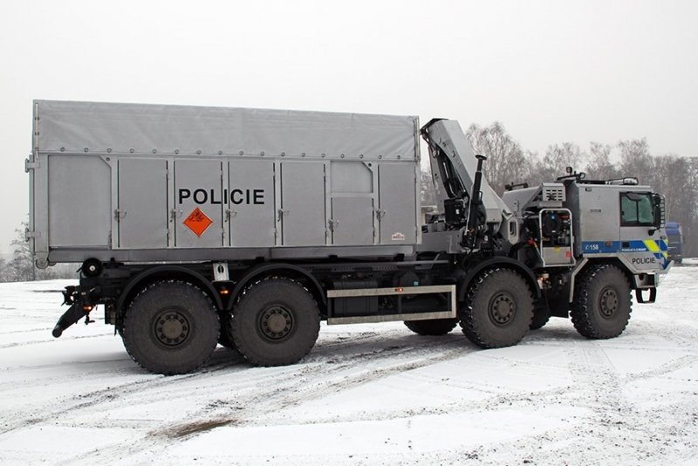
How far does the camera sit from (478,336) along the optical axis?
9.80m

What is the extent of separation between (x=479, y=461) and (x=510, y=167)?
156 feet

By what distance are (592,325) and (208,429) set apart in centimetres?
736

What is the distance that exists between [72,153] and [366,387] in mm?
4907

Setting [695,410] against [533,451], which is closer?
[533,451]

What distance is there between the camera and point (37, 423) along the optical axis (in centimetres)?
607

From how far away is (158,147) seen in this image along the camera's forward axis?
8422mm

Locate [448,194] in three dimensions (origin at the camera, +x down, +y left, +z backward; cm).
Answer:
(-68, -175, -1077)

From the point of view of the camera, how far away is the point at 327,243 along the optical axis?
8977 mm

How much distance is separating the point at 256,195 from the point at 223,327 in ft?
6.85

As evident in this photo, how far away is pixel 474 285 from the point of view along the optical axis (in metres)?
9.91

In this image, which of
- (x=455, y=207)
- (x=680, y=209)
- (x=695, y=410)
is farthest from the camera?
(x=680, y=209)

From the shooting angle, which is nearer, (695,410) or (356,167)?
(695,410)

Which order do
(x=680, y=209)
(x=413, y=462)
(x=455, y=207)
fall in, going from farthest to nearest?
(x=680, y=209), (x=455, y=207), (x=413, y=462)

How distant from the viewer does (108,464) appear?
489cm

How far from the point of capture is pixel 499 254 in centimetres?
1059

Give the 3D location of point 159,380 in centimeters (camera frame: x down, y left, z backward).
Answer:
(192, 248, -803)

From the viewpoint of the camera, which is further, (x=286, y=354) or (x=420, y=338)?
(x=420, y=338)

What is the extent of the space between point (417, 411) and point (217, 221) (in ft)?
12.8

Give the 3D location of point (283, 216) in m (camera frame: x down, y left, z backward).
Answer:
(-0.23, 0.93, -8.79)

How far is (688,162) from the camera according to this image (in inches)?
2800

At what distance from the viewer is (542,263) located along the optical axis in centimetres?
1041

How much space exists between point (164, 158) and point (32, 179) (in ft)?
5.50
